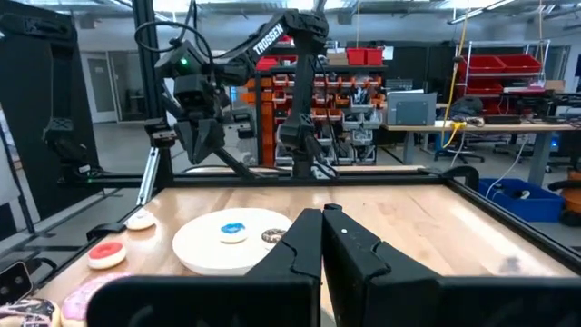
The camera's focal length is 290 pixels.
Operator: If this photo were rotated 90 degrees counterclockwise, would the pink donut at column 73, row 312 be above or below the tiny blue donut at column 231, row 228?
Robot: below
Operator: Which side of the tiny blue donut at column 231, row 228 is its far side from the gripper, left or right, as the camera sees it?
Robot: left
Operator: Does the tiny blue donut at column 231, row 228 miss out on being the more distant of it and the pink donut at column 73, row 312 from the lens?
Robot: no
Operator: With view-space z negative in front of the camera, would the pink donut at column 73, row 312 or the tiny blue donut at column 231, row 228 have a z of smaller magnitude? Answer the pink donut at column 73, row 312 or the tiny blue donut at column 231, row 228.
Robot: the pink donut
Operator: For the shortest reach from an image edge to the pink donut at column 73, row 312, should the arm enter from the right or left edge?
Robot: left
